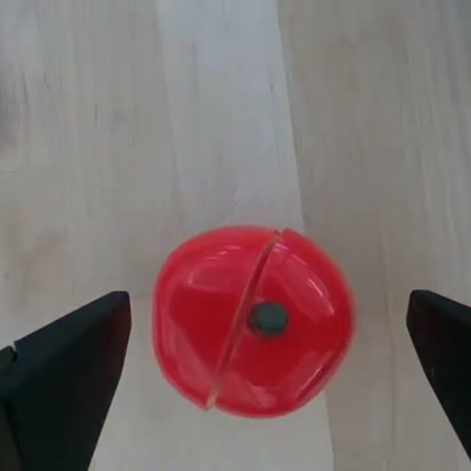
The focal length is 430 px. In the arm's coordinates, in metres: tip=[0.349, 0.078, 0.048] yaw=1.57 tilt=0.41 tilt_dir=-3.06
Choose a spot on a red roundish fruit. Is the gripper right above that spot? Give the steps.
Red roundish fruit: pixel (254, 321)
Spot straight below the gripper: (273, 313)
Error right in the picture ≈ -0.005 m
Error up in the picture ≈ -0.002 m
Picture right, in the arm's axes = (cos(yaw), sin(yaw)) = (cos(1.57), sin(1.57)) = (0.001, 1.000)
Picture up, in the arm's axes = (-sin(yaw), cos(yaw)) = (-1.000, 0.001)
Move = error right · picture right + error up · picture up = -0.005 · (0.001, 1.000) + (-0.002) · (-1.000, 0.001) = (0.002, -0.005) m
Target = tip + move = (0.349, 0.078) + (0.002, -0.005) = (0.351, 0.073) m
Distance to move = √(0.002² + (-0.005)²) = 0.005 m
Lined up (within 0.02 m)? 0.005 < 0.02, so yes
